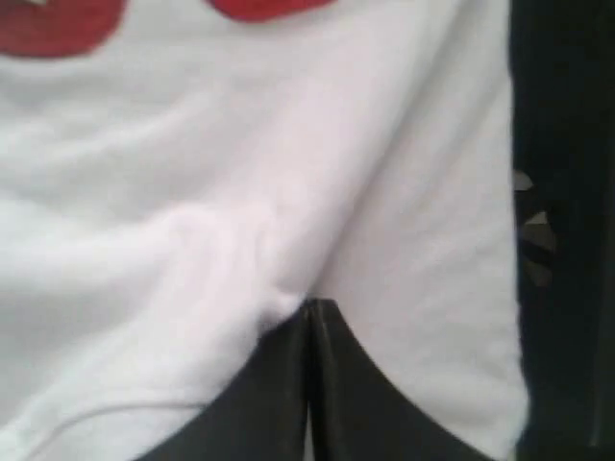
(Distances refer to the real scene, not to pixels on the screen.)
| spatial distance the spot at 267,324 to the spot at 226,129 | 5 centimeters |
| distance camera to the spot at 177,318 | 12 centimeters |
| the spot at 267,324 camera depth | 12 centimeters |
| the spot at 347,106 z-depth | 13 centimeters |
